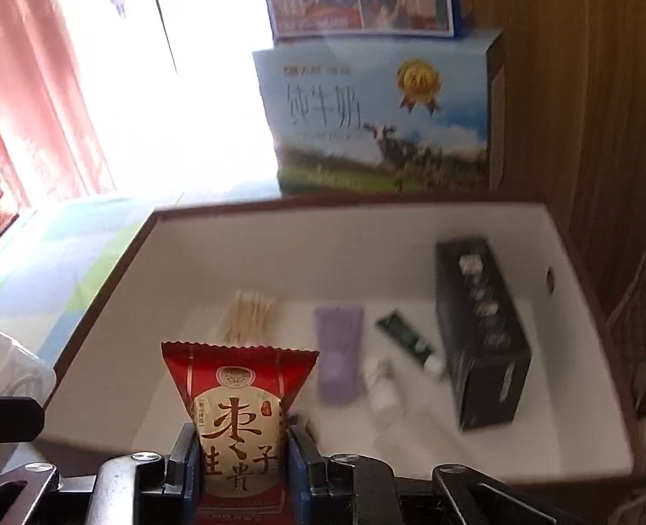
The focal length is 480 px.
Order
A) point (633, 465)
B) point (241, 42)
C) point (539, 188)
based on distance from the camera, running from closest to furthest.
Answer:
point (633, 465) < point (539, 188) < point (241, 42)

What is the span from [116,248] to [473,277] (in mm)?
467

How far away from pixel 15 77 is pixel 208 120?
2.433 feet

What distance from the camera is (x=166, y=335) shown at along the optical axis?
1.439 feet

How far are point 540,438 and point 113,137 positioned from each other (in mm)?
1626

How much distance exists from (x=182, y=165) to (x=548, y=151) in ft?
4.761

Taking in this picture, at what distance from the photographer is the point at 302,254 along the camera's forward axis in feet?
1.441

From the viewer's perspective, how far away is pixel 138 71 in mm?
1582

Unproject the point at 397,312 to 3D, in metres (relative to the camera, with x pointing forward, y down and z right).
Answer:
(0.443, 0.045, 0.069)

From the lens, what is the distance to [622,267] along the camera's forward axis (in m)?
0.820

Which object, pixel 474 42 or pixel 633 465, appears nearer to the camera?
pixel 633 465

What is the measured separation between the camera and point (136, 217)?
2.209ft

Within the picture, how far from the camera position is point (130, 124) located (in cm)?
161.8

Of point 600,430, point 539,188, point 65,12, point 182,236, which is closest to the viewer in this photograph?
point 600,430

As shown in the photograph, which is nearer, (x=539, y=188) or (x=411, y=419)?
(x=411, y=419)

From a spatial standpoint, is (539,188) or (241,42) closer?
(539,188)

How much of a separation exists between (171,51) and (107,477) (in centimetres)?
177.4

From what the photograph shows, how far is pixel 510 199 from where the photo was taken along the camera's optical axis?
15.01 inches

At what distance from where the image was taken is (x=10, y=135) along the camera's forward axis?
1.476 meters

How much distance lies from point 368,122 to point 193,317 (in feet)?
0.944

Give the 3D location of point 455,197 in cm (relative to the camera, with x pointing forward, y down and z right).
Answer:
(38.8, -5.4, 10.9)

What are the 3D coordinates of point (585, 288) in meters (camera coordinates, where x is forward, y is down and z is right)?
(0.290, 0.012, 0.175)

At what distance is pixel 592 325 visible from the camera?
0.272 m
